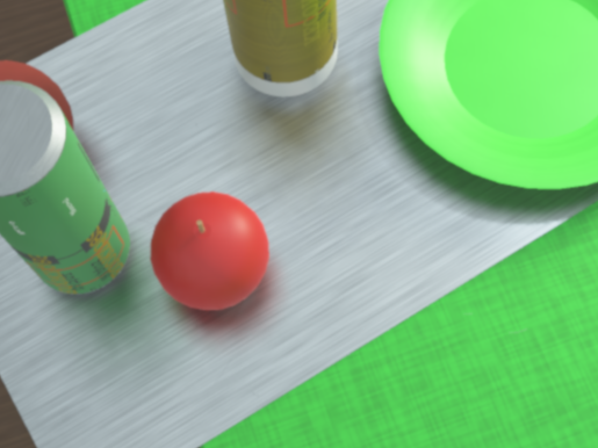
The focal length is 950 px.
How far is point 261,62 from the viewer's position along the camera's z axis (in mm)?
513

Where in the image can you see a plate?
[538,53]

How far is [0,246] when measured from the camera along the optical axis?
20.31 inches

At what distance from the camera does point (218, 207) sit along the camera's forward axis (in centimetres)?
46.2

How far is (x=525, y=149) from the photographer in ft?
1.691

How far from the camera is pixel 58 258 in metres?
0.450

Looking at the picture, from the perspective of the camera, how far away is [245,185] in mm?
523

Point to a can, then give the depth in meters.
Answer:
(34,185), 0.385 meters

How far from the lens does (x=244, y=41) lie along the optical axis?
0.504m

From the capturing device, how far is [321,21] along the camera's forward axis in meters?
0.491
